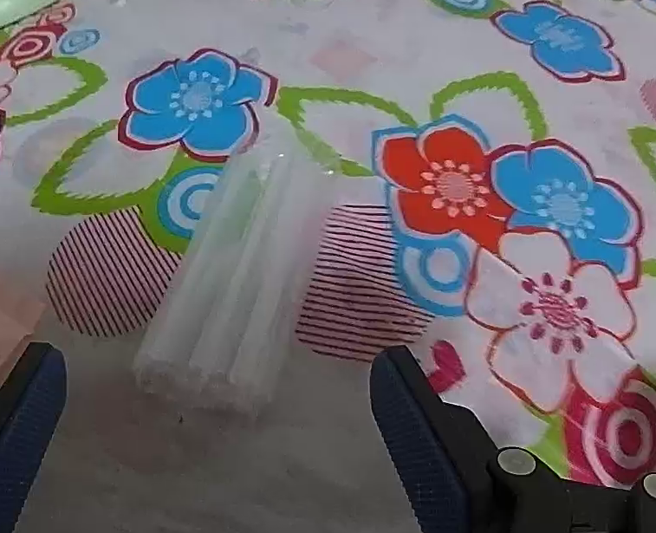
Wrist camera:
Input: Camera-to-point at (165,81) range? In inches, please.
Output: approximately 9.7 inches
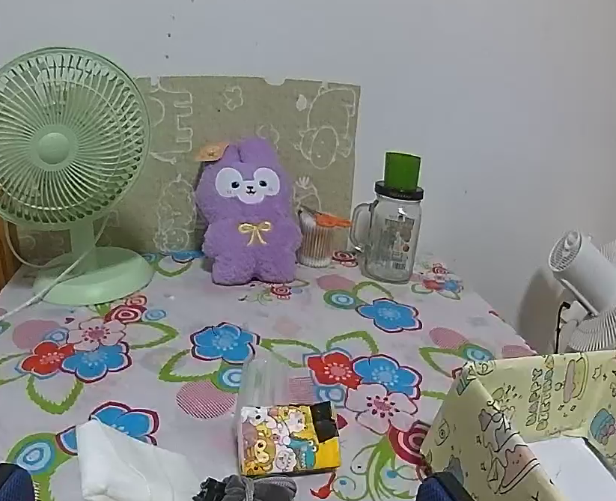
Input: Camera-to-point at (313,347) range? In inches, please.
Output: approximately 19.4 inches
